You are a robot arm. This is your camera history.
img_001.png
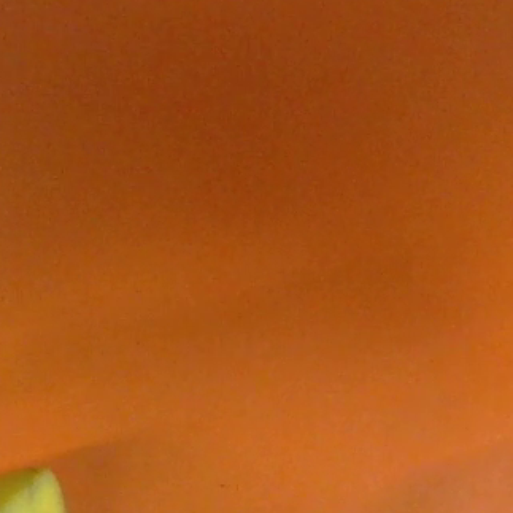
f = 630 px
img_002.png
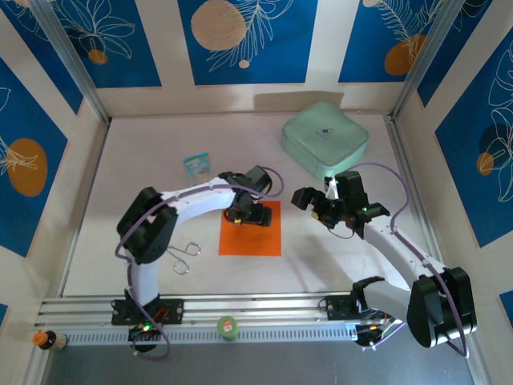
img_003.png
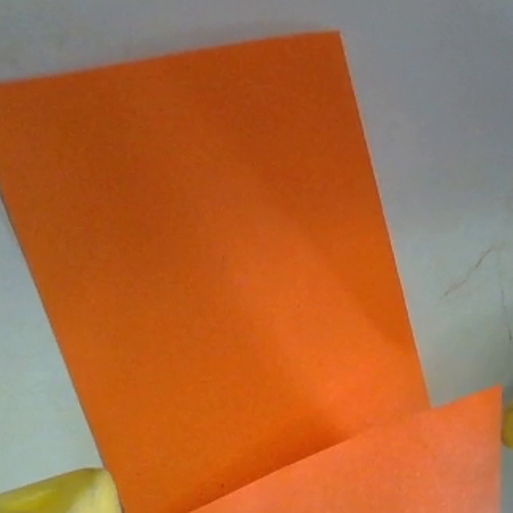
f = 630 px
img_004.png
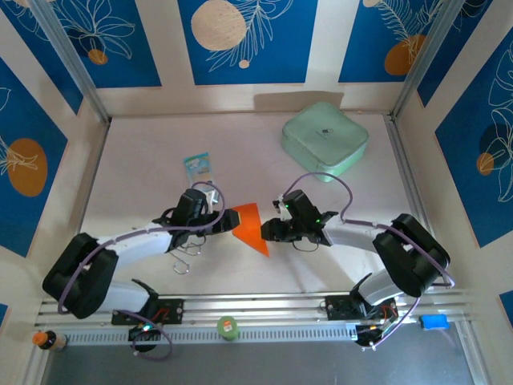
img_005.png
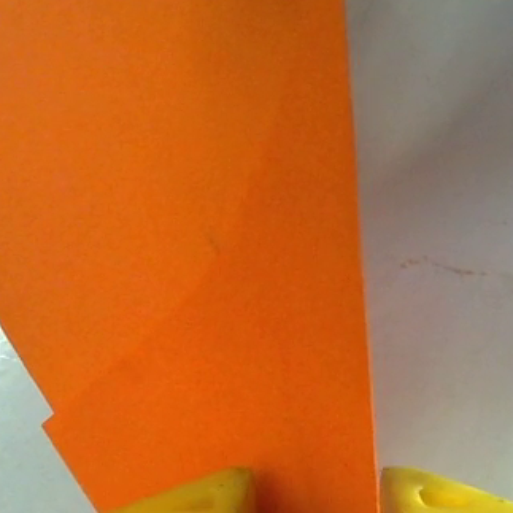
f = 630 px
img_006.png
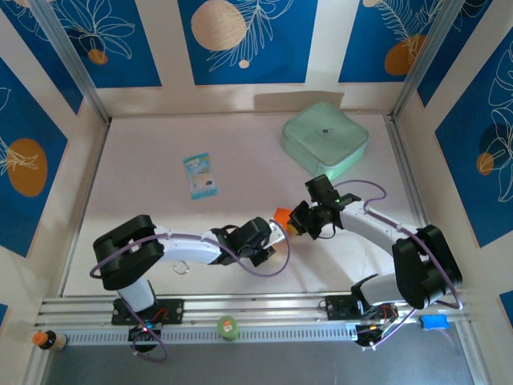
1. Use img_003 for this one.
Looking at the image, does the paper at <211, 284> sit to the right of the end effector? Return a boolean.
False
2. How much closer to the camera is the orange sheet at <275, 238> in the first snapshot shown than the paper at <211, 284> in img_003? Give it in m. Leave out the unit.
0.037
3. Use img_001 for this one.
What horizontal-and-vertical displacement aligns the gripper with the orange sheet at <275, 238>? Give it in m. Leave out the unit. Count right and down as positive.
(-0.007, -0.028)
